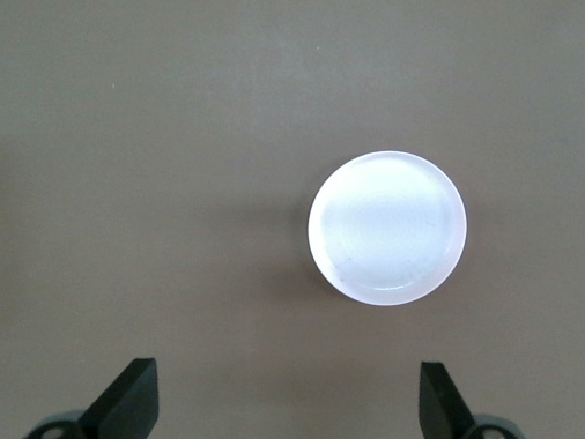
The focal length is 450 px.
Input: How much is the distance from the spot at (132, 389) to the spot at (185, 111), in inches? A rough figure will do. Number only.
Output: 17
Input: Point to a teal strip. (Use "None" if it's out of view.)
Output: None
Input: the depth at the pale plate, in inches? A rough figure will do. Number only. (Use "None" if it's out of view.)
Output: 21
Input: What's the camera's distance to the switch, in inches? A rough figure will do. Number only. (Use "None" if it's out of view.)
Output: None
